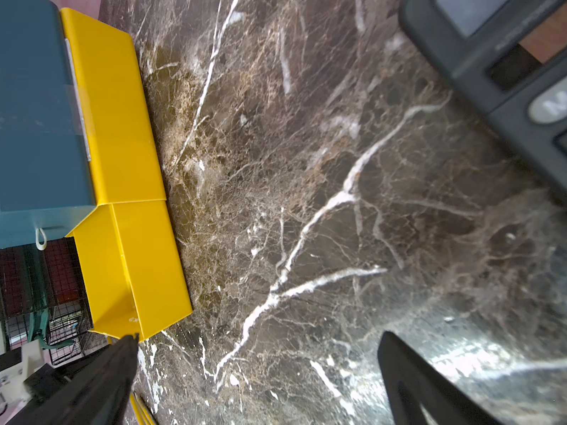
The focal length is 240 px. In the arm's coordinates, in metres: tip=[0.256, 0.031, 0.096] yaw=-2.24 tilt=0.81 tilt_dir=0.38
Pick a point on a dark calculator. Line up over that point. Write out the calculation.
Dark calculator: at (522, 73)
Where the gripper would land: (342, 285)
Offset right in the image ~ 0.071 m
Offset up in the image ~ 0.098 m
Image right, in the arm's axes = (cos(yaw), sin(yaw)) = (cos(-2.24), sin(-2.24)) = (-0.620, -0.784)
Image up, in the arm's axes = (-sin(yaw), cos(yaw)) = (0.784, -0.620)
Move = offset right * image right + offset up * image up = 0.071 * (-0.620, -0.784) + 0.098 * (0.784, -0.620) = (0.033, -0.116) m
Target = tip + move = (0.256, 0.031) + (0.033, -0.116) = (0.289, -0.085) m
Distance to move = sqrt(0.033**2 + (-0.116)**2) = 0.121 m
Lined up before moving (within 0.02 m)? 0.121 >= 0.02, so no
